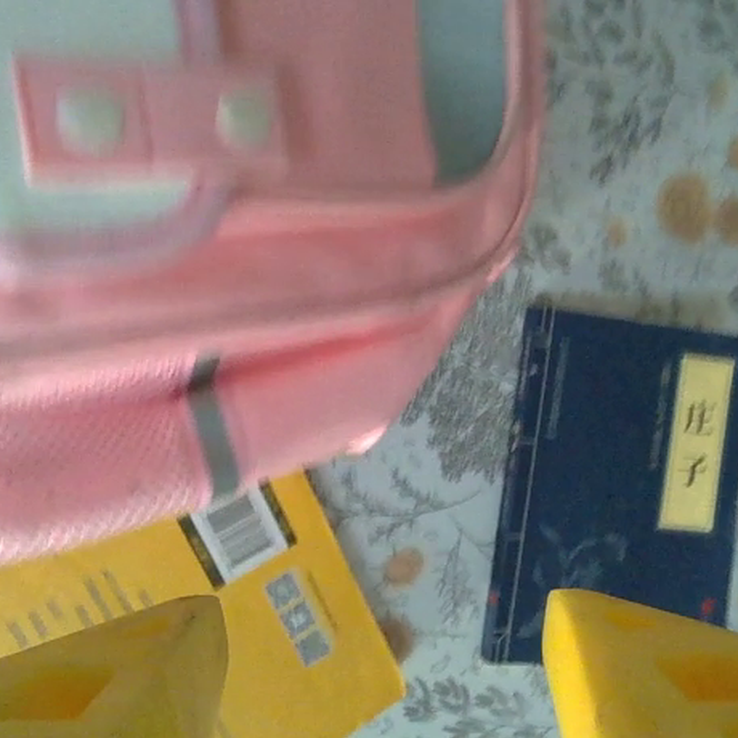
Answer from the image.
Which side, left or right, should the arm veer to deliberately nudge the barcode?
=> left
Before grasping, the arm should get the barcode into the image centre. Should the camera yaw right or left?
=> left
